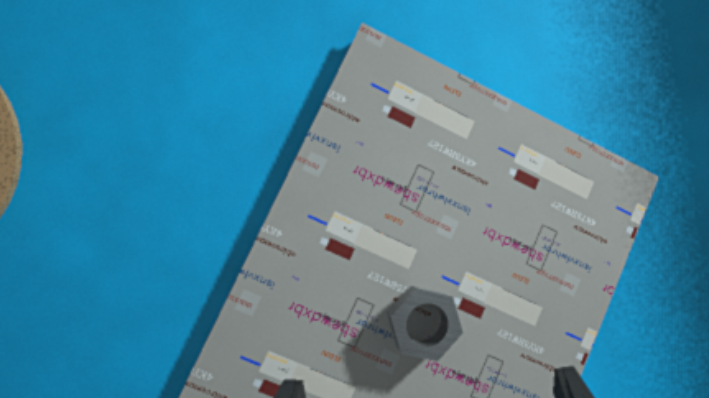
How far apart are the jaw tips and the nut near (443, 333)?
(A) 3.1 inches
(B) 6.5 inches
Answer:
A
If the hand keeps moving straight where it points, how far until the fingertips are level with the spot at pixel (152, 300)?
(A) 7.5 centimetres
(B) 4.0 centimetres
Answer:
A
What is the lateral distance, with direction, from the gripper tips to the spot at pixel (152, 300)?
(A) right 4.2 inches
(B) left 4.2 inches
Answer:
B
